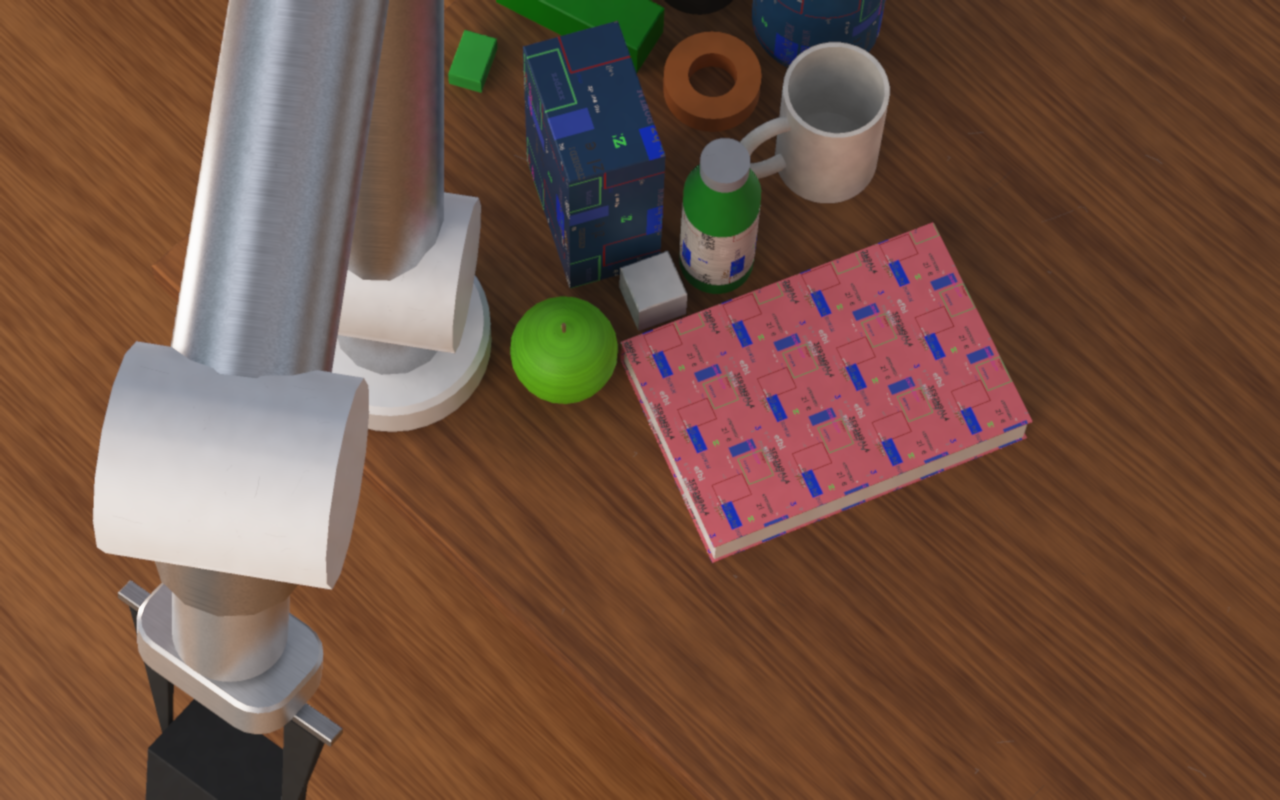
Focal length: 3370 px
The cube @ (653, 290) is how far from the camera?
6.9 feet, roughly.
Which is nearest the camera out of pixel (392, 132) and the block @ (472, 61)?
Closer: pixel (392, 132)
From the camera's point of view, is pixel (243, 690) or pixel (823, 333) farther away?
Pixel (823, 333) sits farther back.
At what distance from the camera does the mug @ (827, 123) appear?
Depth: 7.2 feet.
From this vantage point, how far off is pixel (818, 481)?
I'd estimate 6.8 feet.
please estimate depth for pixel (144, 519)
Its depth is about 4.7 feet.
